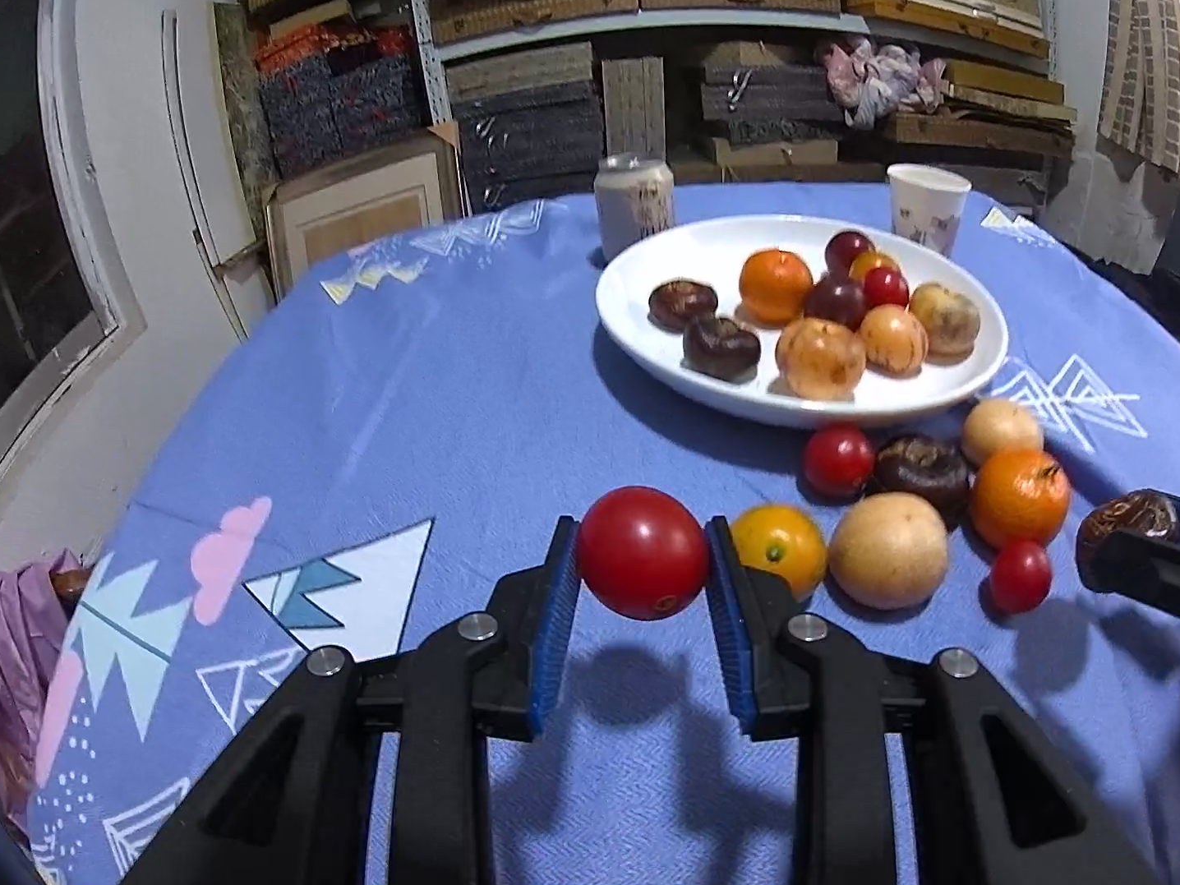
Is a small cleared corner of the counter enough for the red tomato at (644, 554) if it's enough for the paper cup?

Yes.

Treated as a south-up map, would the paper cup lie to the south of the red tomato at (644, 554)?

Yes.

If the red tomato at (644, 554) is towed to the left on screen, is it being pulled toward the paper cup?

No.

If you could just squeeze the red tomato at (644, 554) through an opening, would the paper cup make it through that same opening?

No.

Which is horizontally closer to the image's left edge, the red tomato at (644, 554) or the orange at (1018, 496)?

The red tomato.

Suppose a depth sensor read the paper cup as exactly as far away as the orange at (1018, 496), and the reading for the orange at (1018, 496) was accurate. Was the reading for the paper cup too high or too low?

Too low.

